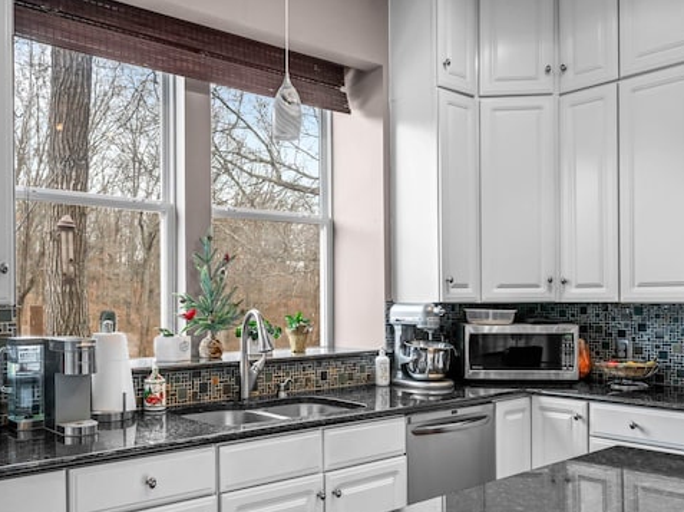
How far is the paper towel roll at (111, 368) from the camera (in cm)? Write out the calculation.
Edge pixels: (111, 332), (115, 413)
True size ≈ 29.2 cm
Size in the image = √((115 - 111)² + (413 - 332)²) = 81 px
Focal length ≈ 670 px
Distance from the camera = focal length · true size / size in the image = 670 · 29.2 / 81 = 241.5 cm
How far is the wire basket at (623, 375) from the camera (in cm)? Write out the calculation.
Edge pixels: (597, 366), (658, 368)
True size ≈ 29.7 cm
Size in the image = √((658 - 597)² + (368 - 366)²) = 61 px
Distance from the camera = focal length · true size / size in the image = 670 · 29.7 / 61 = 326.2 cm
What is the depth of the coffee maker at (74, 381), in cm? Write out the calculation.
Edge pixels: (72, 336), (72, 437)
True size ≈ 33.4 cm
Size in the image = 437 - 336 = 101 px
Distance from the camera = focal length · true size / size in the image = 670 · 33.4 / 101 = 221.6 cm
